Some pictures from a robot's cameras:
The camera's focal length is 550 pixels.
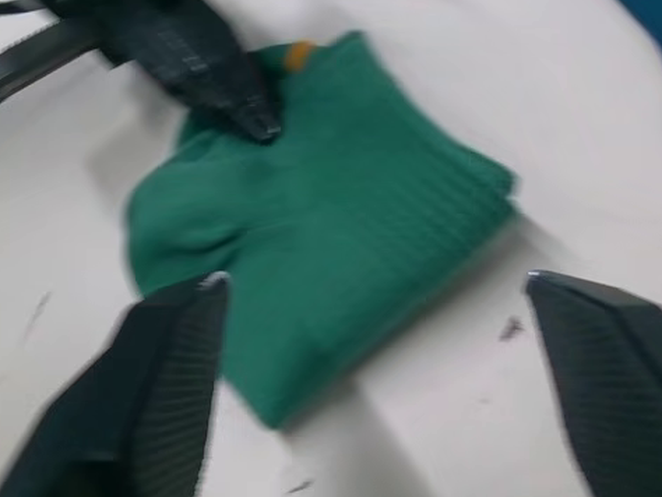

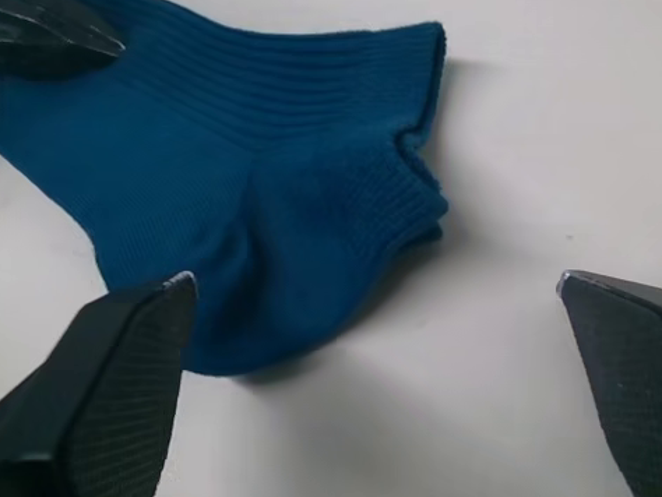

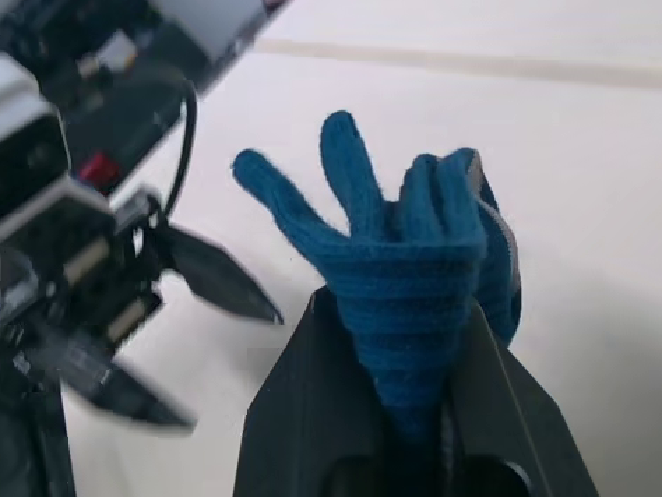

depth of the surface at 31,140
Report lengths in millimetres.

192 mm

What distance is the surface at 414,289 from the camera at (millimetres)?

61 mm

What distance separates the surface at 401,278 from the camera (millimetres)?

61 mm

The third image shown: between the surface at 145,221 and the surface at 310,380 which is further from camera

the surface at 145,221

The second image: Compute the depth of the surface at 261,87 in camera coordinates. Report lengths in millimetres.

157 mm

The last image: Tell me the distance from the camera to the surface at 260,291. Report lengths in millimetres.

240 mm

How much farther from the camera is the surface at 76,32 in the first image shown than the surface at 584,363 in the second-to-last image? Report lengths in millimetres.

102 mm

